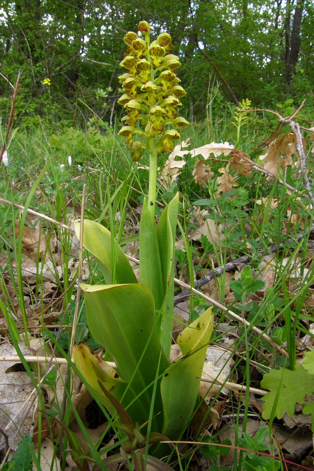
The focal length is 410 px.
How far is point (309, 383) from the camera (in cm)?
29.4
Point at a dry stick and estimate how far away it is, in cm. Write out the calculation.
Pixel: (74, 321)
Edges: (59, 457), (85, 183)
Apparent size = sqrt((85 - 59)^2 + (457 - 183)^2) = 275 px
Physical size ≈ 18.4 cm
Distance from the camera = focal length * physical size / apparent size = 410 * 18.4 / 275 = 27.4 cm
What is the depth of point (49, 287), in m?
0.50
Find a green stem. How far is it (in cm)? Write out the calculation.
Pixel: (152, 178)
Edges: (153, 138), (153, 220)
Apparent size = 220 - 138 = 82 px
Physical size ≈ 6.8 cm
Distance from the camera = focal length * physical size / apparent size = 410 * 6.8 / 82 = 34.0 cm
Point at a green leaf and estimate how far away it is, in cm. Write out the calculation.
Pixel: (129, 339)
Edges: (110, 285), (159, 428)
Apparent size = sqrt((159 - 110)^2 + (428 - 285)^2) = 151 px
Physical size ≈ 10.1 cm
Distance from the camera = focal length * physical size / apparent size = 410 * 10.1 / 151 = 27.4 cm
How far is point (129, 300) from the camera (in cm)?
25.7
